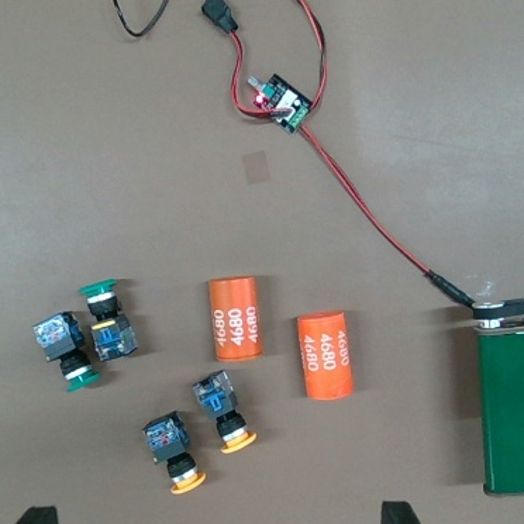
horizontal and vertical gripper correction for the orange cylinder seen at (320,331) = 6.9 cm to the right, 1.1 cm up
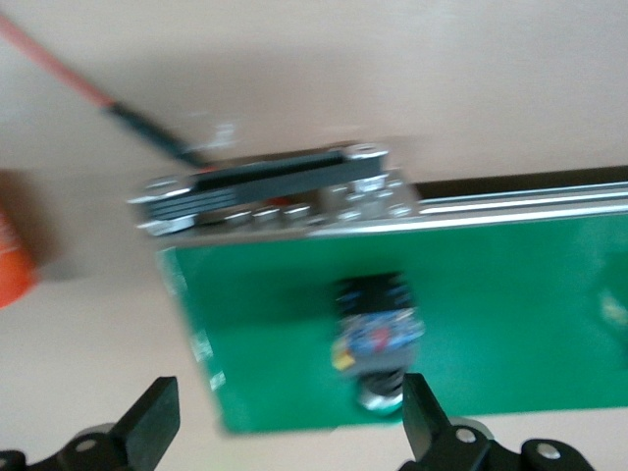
horizontal and vertical gripper correction for the orange cylinder = 18.3 cm to the left, 3.0 cm up
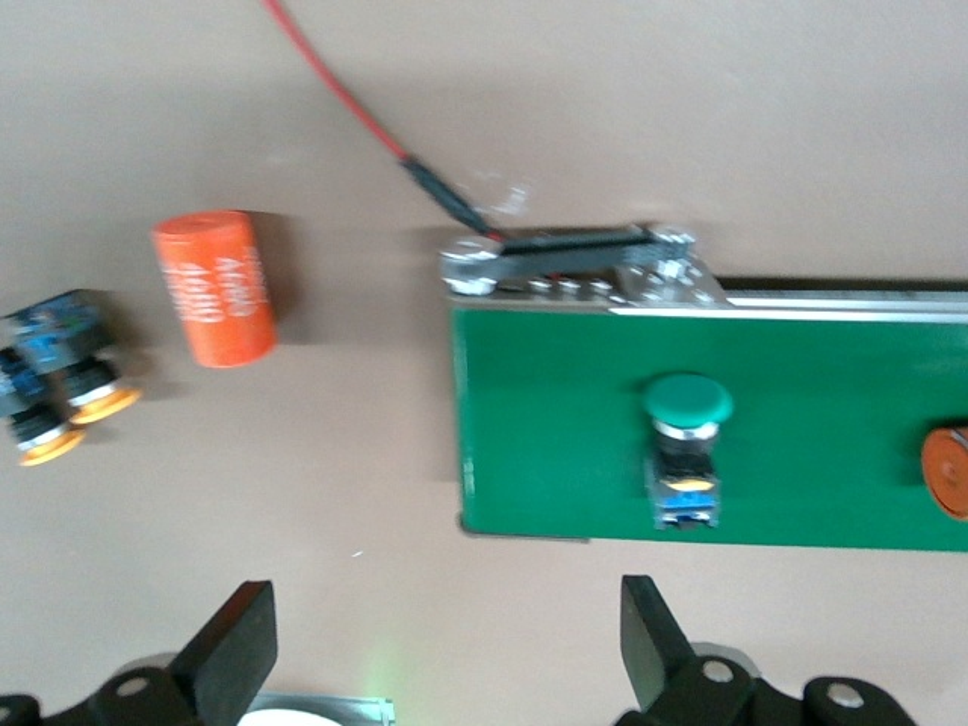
horizontal and vertical gripper correction for the orange cylinder seen at (206,248) = 13.7 cm to the left, 11.2 cm up
